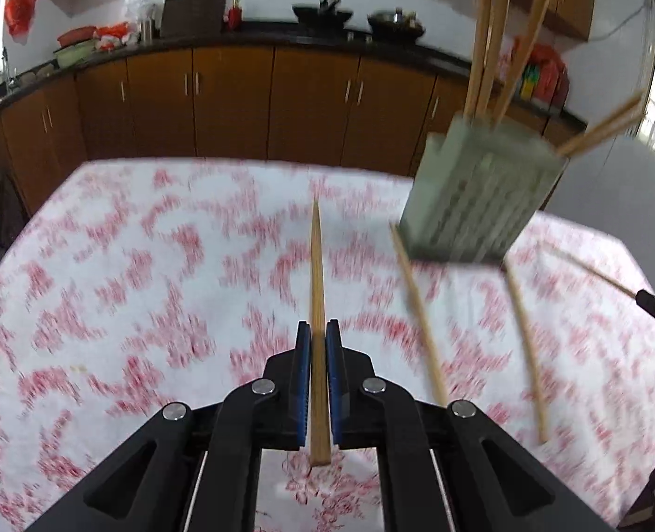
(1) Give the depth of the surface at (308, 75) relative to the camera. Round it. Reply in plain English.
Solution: It's roughly 42 inches from the lens.
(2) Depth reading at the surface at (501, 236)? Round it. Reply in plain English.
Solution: Looks like 10 inches.
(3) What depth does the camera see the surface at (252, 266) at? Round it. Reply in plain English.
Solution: Approximately 9 inches.
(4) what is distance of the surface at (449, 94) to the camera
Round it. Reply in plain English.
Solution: Roughly 44 inches.
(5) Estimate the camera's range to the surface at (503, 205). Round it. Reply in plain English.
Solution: Depth: 9 inches.
